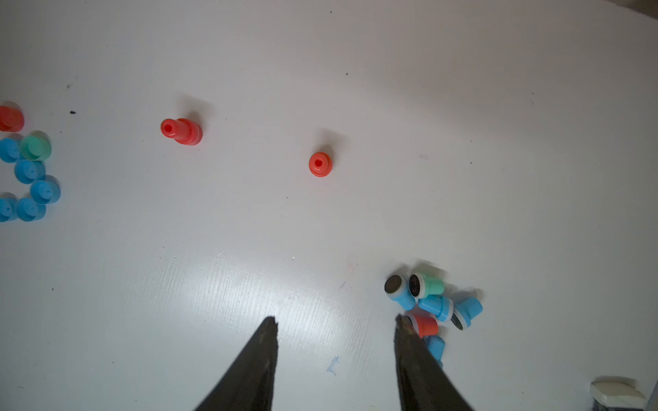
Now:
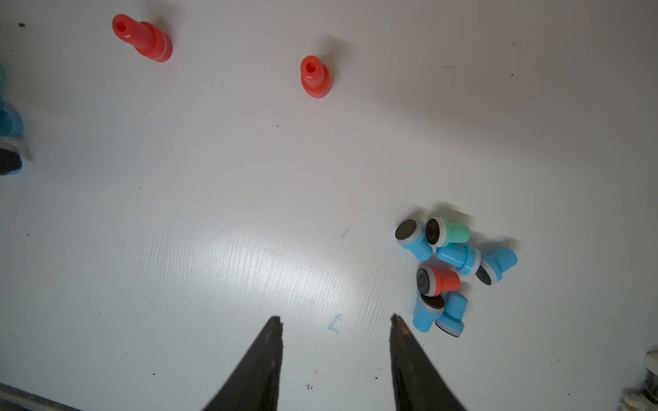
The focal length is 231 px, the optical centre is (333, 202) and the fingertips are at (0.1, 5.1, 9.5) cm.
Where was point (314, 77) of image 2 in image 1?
[321, 169]
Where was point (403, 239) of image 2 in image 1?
[391, 292]
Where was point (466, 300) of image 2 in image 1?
[444, 343]
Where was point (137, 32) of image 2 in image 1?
[179, 129]
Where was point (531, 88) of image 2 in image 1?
[486, 172]
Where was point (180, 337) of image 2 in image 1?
[189, 383]
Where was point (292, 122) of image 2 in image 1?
[300, 196]
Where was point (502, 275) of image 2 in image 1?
[470, 321]
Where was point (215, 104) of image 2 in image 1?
[236, 181]
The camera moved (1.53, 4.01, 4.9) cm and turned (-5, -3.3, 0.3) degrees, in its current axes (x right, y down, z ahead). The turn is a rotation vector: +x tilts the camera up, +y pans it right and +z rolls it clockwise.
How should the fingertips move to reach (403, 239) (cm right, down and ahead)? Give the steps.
Match in image 1: (391, 292)
Lens distortion: small, but non-square pixels can throw off triangulation
Depth by eye ≈ 21.2 cm
Right of the camera ≈ 6.5 cm
Down from the camera ≈ 3.2 cm
Offset = (right, down, depth) - fingertips = (6.5, 3.2, 21.2) - (0.1, 5.1, 9.5) = (6.4, -1.9, 11.7) cm
Is that point where the fingertips would close? no
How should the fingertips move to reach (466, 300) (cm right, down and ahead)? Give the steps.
Match in image 1: (444, 343)
Lens distortion: small, but non-square pixels can throw off triangulation
Depth by eye ≈ 22.8 cm
Right of the camera ≈ 13.2 cm
Down from the camera ≈ 9.1 cm
Offset = (right, down, depth) - fingertips = (13.2, 9.1, 22.8) - (0.1, 5.1, 9.5) = (13.1, 4.0, 13.3) cm
Is that point where the fingertips would close? no
